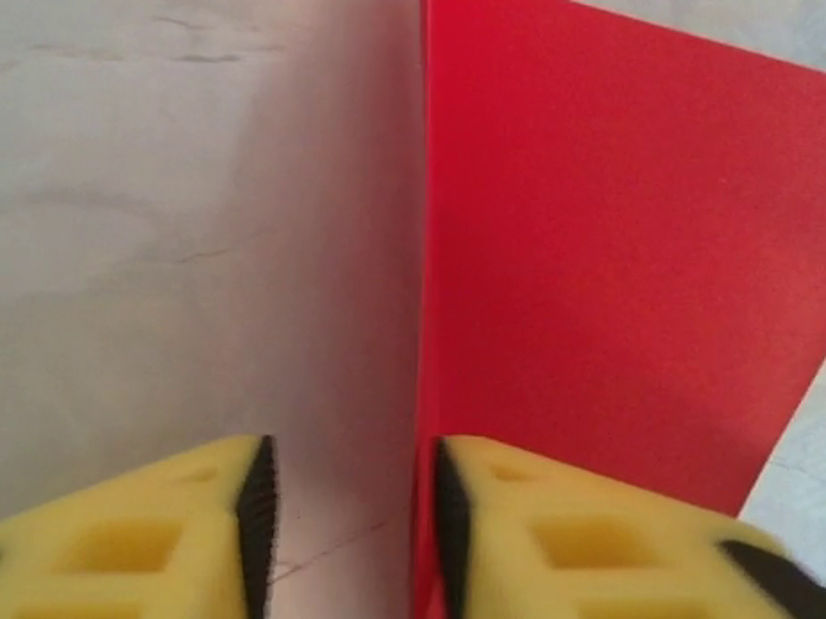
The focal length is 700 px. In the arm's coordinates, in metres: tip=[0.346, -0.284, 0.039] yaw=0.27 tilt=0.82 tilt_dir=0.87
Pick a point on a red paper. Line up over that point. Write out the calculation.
Red paper: at (669, 208)
Where the gripper would land: (269, 433)
Offset right in the image ≈ 0.075 m
Offset up in the image ≈ 0.033 m
Image right, in the arm's axes = (cos(yaw), sin(yaw)) = (cos(0.27), sin(0.27)) = (0.964, 0.267)
Image up, in the arm's axes = (-sin(yaw), cos(yaw)) = (-0.267, 0.964)
Move = offset right × image right + offset up × image up = 0.075 × (0.964, 0.267) + 0.033 × (-0.267, 0.964) = (0.063, 0.052) m
New position = tip + move = (0.346, -0.284) + (0.063, 0.052) = (0.409, -0.232) m
Distance to move = √(0.063² + 0.052²) = 0.082 m
Lined up already (within 0.02 m)? 0.082 ≥ 0.02, so no
